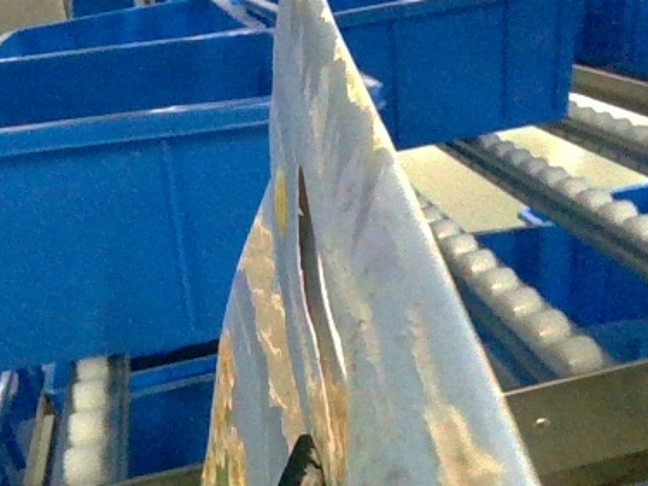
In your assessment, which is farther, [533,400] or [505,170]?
[505,170]

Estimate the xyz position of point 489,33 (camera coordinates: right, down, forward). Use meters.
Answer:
(0.185, -0.235, 0.827)

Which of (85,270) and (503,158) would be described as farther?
(503,158)

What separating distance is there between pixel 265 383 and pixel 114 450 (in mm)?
324

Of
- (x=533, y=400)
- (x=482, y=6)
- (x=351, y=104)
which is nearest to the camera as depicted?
(x=351, y=104)

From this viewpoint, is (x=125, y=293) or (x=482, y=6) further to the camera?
(x=482, y=6)

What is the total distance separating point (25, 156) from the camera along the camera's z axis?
413mm

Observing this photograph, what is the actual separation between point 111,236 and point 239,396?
0.319 m

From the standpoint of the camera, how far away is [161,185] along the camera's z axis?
441mm

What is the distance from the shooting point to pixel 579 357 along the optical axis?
46.5 cm

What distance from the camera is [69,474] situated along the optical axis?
15.19 inches

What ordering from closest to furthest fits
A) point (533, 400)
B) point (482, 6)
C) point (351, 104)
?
point (351, 104) < point (533, 400) < point (482, 6)

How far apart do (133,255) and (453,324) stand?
1.349 ft

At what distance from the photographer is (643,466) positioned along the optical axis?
0.416 metres

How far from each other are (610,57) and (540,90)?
0.178m

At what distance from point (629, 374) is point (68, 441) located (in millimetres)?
345

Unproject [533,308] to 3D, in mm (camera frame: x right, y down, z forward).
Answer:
(153, 49, 527)

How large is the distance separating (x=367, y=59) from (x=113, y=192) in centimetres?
43.6

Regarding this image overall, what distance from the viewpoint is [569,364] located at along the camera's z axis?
46.3cm

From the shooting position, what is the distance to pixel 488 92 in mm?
867

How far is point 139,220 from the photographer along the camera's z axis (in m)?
0.447

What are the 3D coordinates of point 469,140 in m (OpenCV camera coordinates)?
(0.180, -0.127, 0.910)

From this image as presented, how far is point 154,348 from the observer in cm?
48.9
